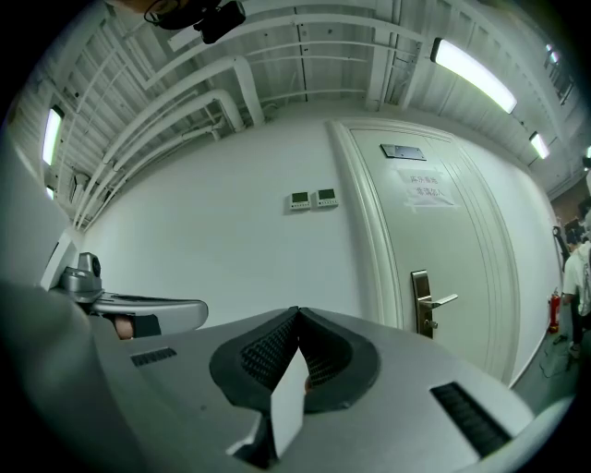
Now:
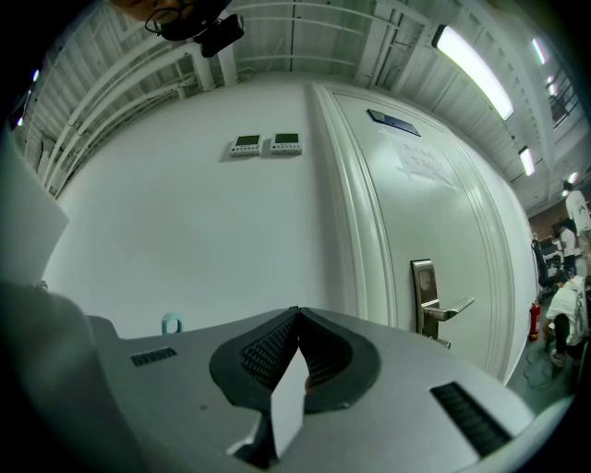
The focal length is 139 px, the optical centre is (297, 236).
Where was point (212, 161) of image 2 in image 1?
[278, 214]
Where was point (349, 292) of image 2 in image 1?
[372, 292]
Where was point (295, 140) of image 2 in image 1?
[333, 196]
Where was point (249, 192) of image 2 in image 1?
[311, 238]
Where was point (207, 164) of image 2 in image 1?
[275, 217]
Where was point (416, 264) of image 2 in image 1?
[414, 274]
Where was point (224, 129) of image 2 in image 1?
[277, 184]
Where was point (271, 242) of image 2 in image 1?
[329, 268]
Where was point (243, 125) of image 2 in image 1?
[290, 179]
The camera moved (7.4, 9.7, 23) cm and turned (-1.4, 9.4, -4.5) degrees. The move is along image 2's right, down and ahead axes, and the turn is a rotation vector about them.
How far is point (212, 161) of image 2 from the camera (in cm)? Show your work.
In image 1: (278, 214)
Lens distortion: too large to triangulate
Estimated depth ≈ 33.4 cm
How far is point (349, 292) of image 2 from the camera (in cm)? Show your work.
In image 1: (372, 292)
Lens distortion: too large to triangulate
Estimated depth ≈ 23.7 cm
